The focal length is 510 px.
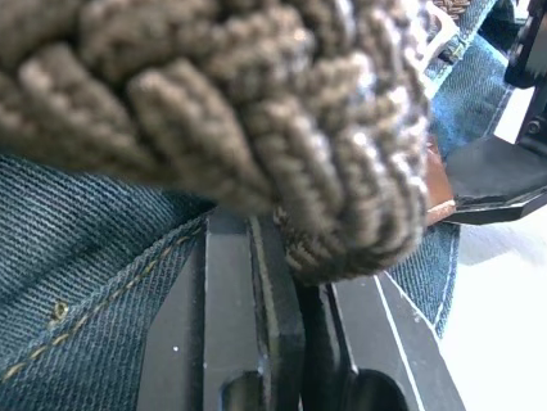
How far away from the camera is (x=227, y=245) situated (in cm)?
7.3

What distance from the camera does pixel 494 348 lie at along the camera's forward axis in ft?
0.47

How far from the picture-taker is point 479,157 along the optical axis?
0.598ft

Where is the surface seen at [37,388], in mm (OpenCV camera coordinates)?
(-37, 29, 75)

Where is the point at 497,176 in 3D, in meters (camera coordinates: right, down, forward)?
(0.075, -0.010, 0.174)

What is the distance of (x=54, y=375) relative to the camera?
78 millimetres

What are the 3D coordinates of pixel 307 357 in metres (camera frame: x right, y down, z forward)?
(0.004, 0.020, 0.068)

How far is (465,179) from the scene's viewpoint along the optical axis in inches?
6.71

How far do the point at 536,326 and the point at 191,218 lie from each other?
0.406 ft

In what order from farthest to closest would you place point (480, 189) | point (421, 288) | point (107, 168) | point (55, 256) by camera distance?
point (480, 189) > point (421, 288) > point (55, 256) > point (107, 168)

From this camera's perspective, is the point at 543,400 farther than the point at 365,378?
Yes

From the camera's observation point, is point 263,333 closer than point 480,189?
Yes

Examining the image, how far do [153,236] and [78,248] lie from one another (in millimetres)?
14

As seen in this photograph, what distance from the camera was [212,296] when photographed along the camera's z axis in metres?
0.07

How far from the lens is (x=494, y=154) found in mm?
184

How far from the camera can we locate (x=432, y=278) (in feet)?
0.46

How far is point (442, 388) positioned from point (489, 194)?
0.12 metres

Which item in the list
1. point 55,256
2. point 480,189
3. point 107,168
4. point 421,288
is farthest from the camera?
point 480,189

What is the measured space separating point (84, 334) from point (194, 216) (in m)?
0.03

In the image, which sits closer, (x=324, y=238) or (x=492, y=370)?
(x=324, y=238)

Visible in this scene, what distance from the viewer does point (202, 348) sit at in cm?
6.0

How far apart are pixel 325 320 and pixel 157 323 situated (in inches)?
0.85
